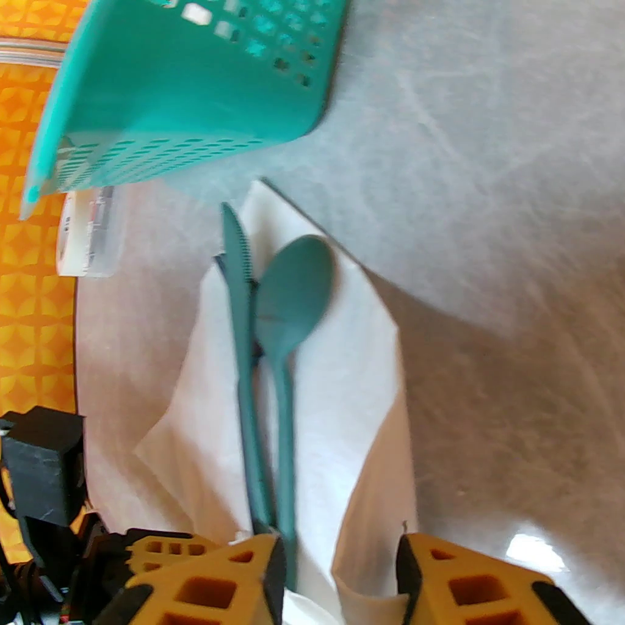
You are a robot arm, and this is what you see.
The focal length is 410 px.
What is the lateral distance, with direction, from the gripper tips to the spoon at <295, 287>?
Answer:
Should be 15 millimetres left.
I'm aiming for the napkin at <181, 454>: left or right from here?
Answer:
I'd say left.
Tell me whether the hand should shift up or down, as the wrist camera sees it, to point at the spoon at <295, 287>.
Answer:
It's up.
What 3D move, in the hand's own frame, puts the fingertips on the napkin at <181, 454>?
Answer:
Go 94 millimetres left, 85 millimetres down and 115 millimetres forward.
